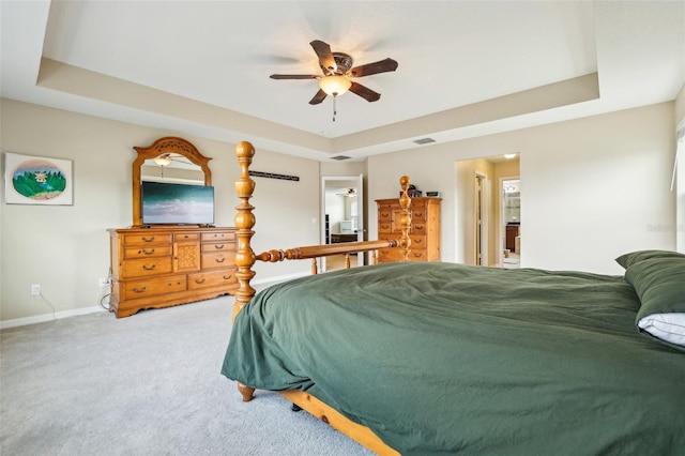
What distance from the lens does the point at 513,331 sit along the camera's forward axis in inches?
40.6

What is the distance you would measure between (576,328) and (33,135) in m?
5.03

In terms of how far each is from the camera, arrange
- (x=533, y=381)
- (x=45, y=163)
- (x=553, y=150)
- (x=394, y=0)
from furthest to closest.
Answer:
1. (x=553, y=150)
2. (x=45, y=163)
3. (x=394, y=0)
4. (x=533, y=381)

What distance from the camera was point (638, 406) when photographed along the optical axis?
30.3 inches

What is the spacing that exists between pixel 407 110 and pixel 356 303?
12.5 feet

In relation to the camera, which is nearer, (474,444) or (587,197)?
(474,444)

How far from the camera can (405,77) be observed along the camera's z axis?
3.51 metres

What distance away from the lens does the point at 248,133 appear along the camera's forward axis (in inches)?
187

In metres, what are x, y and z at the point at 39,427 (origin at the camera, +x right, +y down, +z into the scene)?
(-1.61, 1.06, 1.70)

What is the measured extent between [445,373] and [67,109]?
4.76 m

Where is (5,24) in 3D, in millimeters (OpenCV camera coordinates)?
(-2304, -1396, 2188)

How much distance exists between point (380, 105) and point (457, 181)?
1.98m

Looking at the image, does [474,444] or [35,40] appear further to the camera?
[35,40]

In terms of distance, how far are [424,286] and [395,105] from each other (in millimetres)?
3314

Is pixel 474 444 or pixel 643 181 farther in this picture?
pixel 643 181

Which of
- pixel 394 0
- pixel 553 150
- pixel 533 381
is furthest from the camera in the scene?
pixel 553 150

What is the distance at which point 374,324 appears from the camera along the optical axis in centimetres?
125

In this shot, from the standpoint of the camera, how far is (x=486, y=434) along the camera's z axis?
94 centimetres

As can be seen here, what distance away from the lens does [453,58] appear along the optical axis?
10.1 ft

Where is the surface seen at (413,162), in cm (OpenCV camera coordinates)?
(128, -119, 576)

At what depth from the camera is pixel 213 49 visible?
115 inches

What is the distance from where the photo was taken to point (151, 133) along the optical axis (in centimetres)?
440

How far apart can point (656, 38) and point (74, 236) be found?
5.76m
